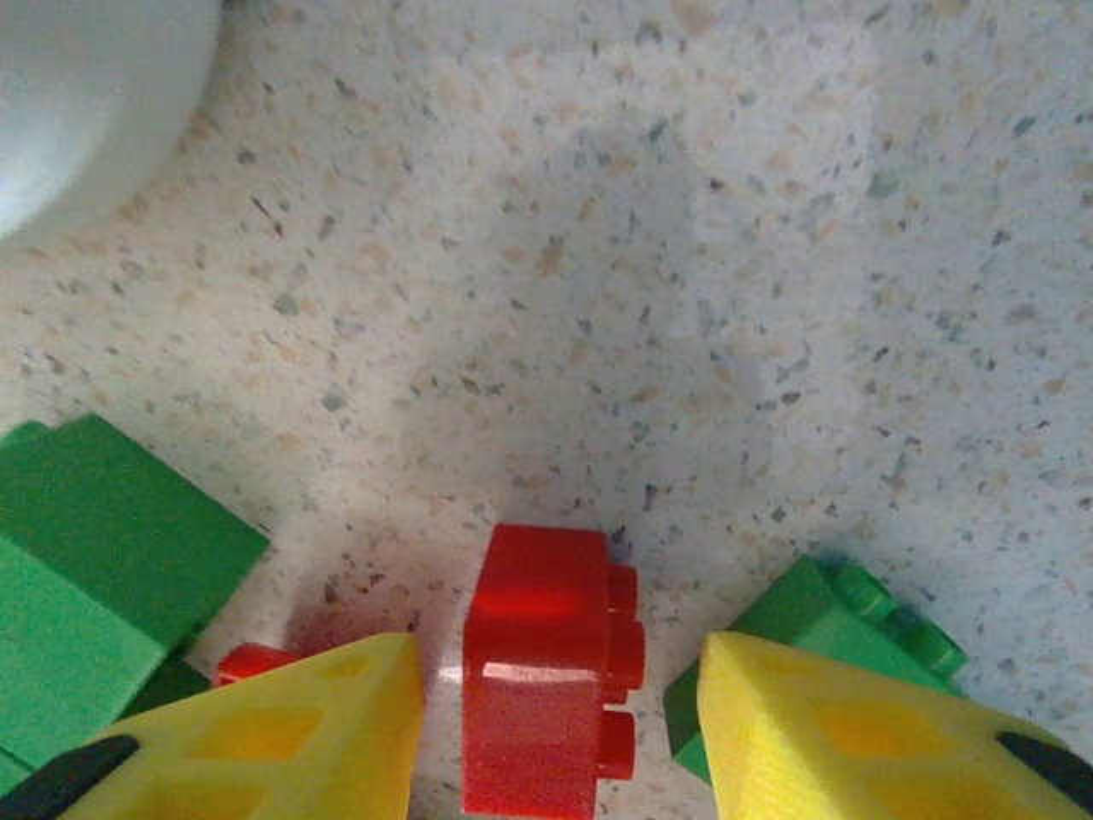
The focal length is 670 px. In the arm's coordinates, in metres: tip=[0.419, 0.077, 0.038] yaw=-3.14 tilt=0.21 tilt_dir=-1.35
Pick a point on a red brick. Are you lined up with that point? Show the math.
Red brick: at (543, 658)
Going straight down, the gripper lands at: (558, 665)
Error right in the picture ≈ -0.002 m
Error up in the picture ≈ 0.003 m
Picture right, in the arm's axes = (cos(yaw), sin(yaw)) = (cos(-3.14), sin(-3.14)) = (-1.000, -0.002)
Picture up, in the arm's axes = (-sin(yaw), cos(yaw)) = (0.002, -1.000)
Move = error right * picture right + error up * picture up = -0.002 * (-1.000, -0.002) + 0.003 * (0.002, -1.000) = (0.002, -0.003) m
New position = tip + move = (0.419, 0.077) + (0.002, -0.003) = (0.421, 0.074) m
Length of the move = sqrt(0.002^2 + (-0.003)^2) = 0.004 m
Lined up (within 0.02 m)? 0.004 < 0.02, so yes
